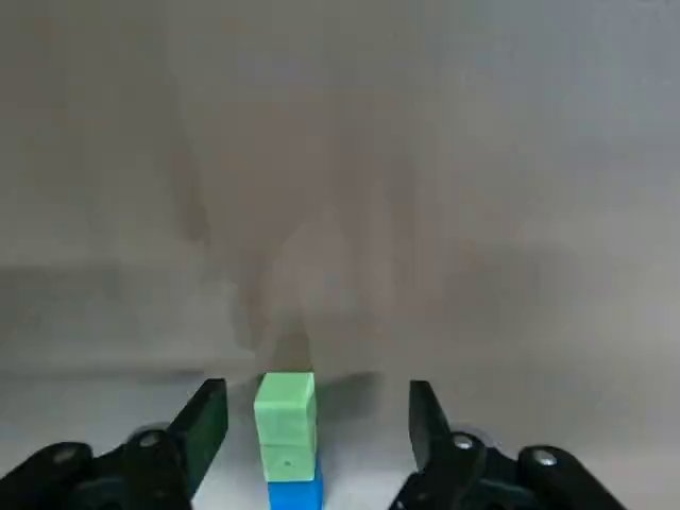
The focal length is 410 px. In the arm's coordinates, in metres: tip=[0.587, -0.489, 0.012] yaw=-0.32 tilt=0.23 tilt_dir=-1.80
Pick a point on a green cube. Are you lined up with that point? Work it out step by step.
Green cube: at (285, 407)
Going straight down, the gripper lands at: (320, 391)
Error right in the picture ≈ -0.011 m
Error up in the picture ≈ 0.005 m, after correcting for the viewing angle (in raw pixels, the point is below the landing spot)
Picture right, in the arm's axes = (cos(yaw), sin(yaw)) = (cos(-0.32), sin(-0.32)) = (0.949, -0.315)
Picture up, in the arm's axes = (-sin(yaw), cos(yaw)) = (0.315, 0.949)
Move = error right · picture right + error up · picture up = -0.011 · (0.949, -0.315) + 0.005 · (0.315, 0.949) = (-0.009, 0.008) m
Target = tip + move = (0.587, -0.489) + (-0.009, 0.008) = (0.578, -0.481) m
Length of the move = √((-0.009)² + 0.008²) = 0.012 m
Lined up (within 0.02 m)? 0.012 < 0.02, so yes
